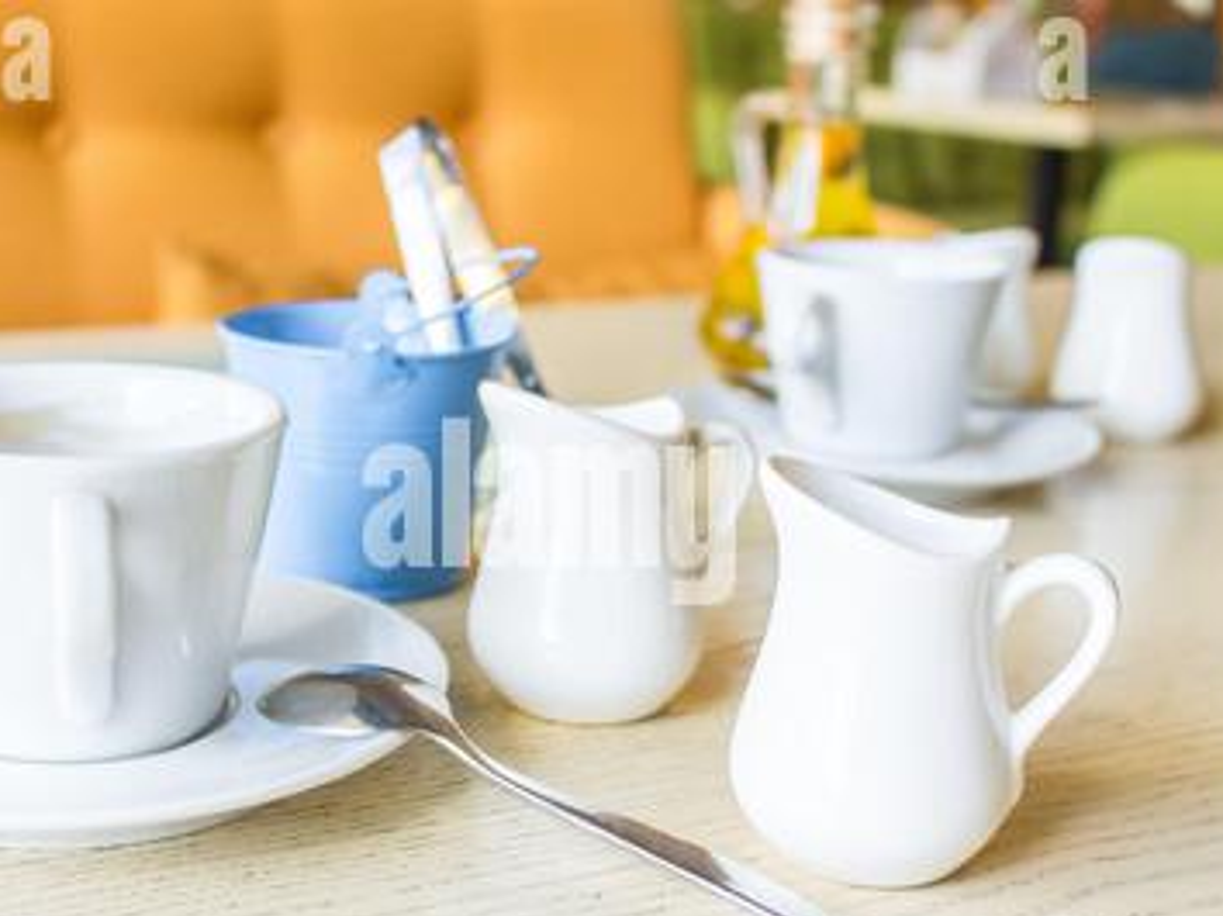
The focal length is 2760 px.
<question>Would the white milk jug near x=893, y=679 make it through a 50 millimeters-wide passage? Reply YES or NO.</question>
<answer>NO</answer>
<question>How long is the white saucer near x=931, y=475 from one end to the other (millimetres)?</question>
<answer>122 millimeters</answer>
